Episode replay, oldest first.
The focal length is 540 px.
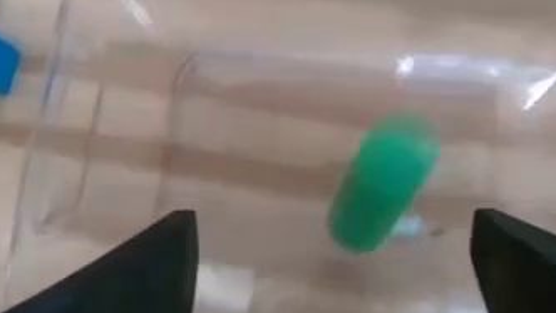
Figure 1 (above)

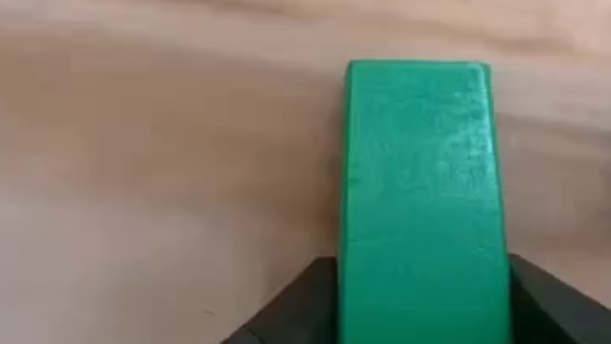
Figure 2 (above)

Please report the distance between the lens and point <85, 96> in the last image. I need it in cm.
12.7
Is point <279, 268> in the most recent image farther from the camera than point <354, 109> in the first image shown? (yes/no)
no
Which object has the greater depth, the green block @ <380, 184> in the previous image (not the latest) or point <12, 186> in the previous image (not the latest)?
point <12, 186> in the previous image (not the latest)
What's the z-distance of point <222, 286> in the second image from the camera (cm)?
12.2
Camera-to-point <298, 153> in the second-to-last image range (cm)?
29.6
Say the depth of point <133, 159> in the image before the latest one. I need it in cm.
30.6
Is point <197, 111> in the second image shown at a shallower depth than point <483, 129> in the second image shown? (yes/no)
no
